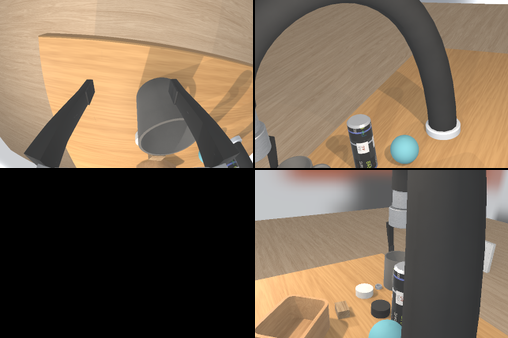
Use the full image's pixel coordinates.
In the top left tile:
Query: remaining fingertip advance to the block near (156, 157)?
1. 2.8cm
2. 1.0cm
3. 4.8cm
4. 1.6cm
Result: 1
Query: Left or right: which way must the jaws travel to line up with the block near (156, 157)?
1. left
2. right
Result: 2
